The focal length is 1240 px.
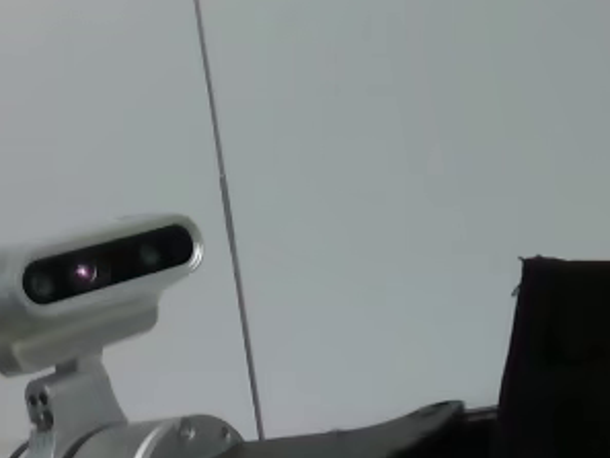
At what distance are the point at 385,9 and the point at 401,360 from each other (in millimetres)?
259

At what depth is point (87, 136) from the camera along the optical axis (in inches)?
33.50

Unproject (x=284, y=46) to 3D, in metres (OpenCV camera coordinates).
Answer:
(-0.015, -0.130, 0.880)

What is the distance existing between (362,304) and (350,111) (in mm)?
142

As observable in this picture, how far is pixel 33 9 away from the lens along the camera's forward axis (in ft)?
2.74

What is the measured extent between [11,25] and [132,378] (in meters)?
0.25

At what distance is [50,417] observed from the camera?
480mm

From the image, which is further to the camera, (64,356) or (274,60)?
(274,60)

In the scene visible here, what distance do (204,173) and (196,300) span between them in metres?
0.09

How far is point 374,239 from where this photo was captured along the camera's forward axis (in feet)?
2.98

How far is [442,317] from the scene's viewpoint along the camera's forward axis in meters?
0.93

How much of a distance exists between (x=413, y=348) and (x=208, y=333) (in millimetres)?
153

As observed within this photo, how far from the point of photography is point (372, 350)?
91.8 centimetres

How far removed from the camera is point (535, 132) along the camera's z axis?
3.059ft

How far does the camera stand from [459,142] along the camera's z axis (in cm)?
91.9

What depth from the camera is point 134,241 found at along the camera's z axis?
0.51 meters

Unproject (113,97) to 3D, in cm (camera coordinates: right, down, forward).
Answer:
(-12.9, -9.0, 85.3)

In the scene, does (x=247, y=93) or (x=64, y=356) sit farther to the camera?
(x=247, y=93)

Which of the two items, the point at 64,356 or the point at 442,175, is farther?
the point at 442,175

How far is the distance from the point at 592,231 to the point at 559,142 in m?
0.07

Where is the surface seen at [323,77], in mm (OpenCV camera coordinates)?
(13, -109, 888)
